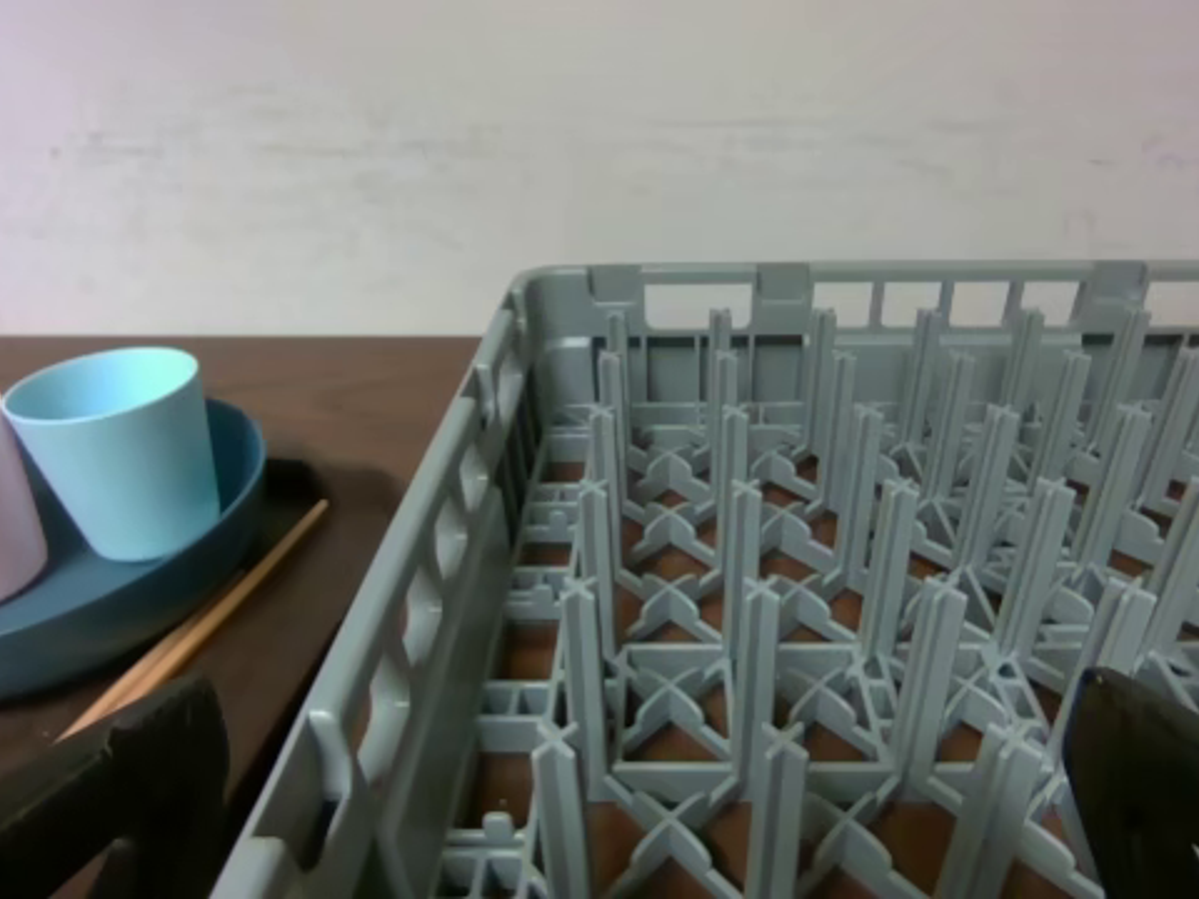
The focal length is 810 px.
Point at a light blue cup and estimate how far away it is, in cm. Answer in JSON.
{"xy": [126, 508], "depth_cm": 35.7}
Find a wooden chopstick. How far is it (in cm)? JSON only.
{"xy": [176, 648], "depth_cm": 32.6}
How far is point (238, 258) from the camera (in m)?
0.600
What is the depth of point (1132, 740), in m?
0.080
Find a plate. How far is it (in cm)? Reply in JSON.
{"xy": [98, 603], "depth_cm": 29.2}
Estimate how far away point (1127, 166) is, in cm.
53.7
